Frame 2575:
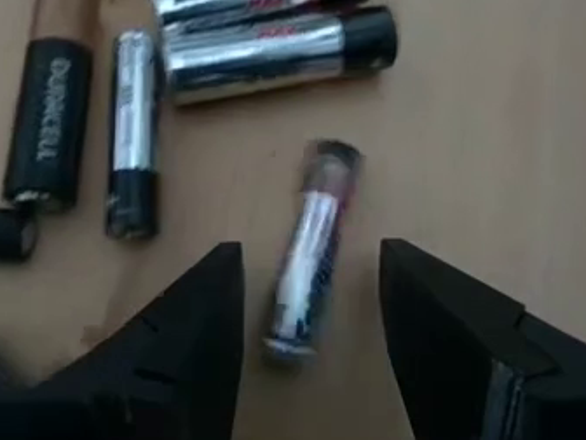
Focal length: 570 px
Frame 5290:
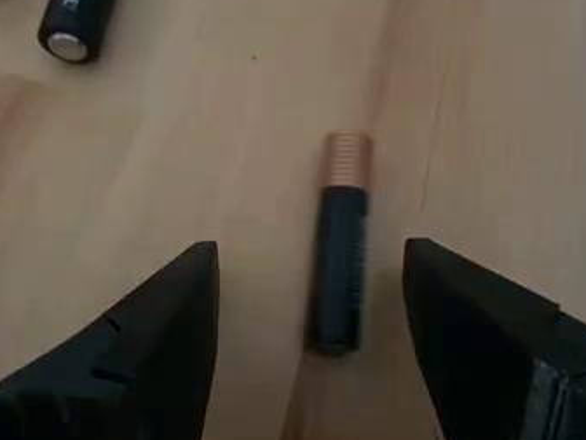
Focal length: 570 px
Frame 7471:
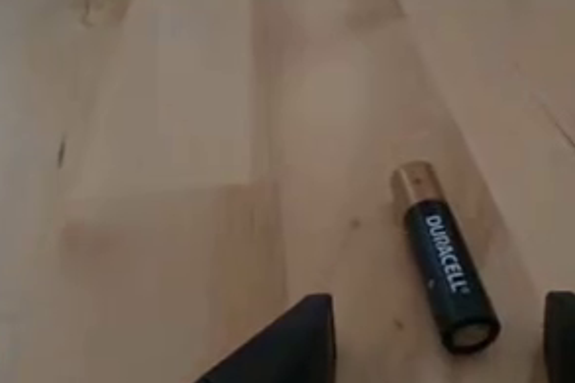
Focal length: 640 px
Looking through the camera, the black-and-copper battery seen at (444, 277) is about 11.2 cm away.
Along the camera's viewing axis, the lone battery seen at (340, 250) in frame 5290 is 10.8 cm out.
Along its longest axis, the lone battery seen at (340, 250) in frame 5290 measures 4.6 cm.
